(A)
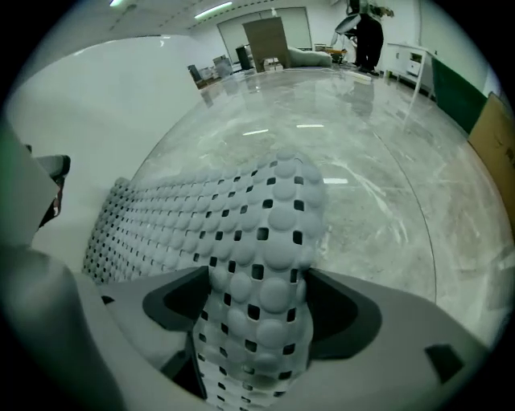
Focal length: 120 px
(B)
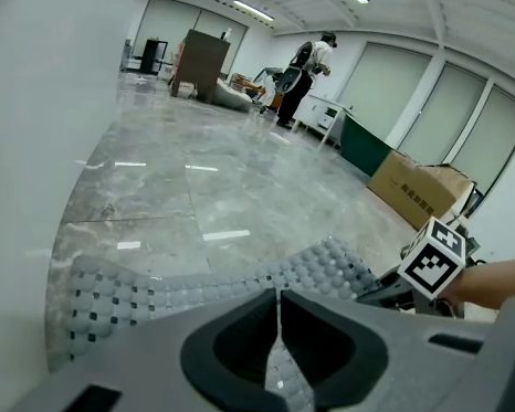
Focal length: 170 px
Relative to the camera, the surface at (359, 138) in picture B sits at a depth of 218 cm.
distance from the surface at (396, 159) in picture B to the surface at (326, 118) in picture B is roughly 215 cm
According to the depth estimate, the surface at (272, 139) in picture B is 140 cm from the camera.
